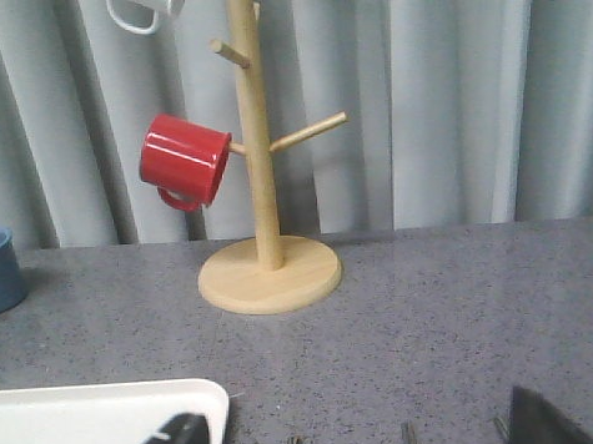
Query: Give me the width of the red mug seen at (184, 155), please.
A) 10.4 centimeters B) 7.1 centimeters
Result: B)
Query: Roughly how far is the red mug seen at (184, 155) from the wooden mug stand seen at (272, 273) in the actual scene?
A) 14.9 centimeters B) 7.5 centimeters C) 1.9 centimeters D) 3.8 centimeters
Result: A)
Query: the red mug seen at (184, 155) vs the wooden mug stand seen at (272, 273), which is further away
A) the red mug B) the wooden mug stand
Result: B)
